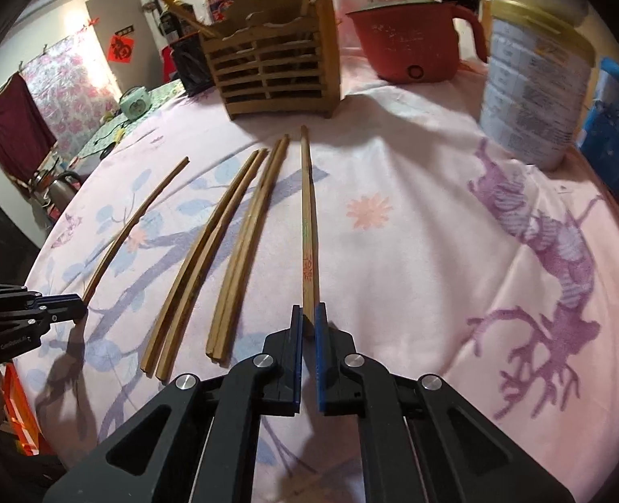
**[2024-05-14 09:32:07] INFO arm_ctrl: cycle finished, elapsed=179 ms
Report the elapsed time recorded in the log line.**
The elapsed time recorded is 179 ms.

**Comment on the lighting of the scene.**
Indoor light, with soft shadows

**Between the spot at [392, 161] and the spot at [454, 118], which is at greater depth?**
For the spot at [392, 161] versus the spot at [454, 118], the deeper object is the spot at [454, 118].

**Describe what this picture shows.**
A black gripper reaches over a table with a pink floral cloth, where several wooden chopsticks lie near a slatted wooden container, a red pot-like vessel and a can.

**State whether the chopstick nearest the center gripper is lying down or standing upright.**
Lying down

